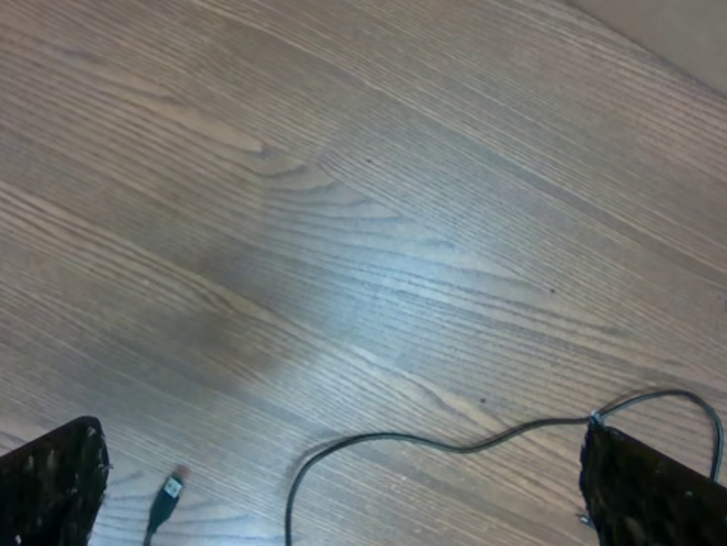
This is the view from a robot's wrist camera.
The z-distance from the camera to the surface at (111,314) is 39 centimeters.
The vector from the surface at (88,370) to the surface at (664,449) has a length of 52 centimeters.
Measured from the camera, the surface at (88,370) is 39 centimeters away.
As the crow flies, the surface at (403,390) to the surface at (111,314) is 25 centimeters.
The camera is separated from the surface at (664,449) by 47 centimeters.
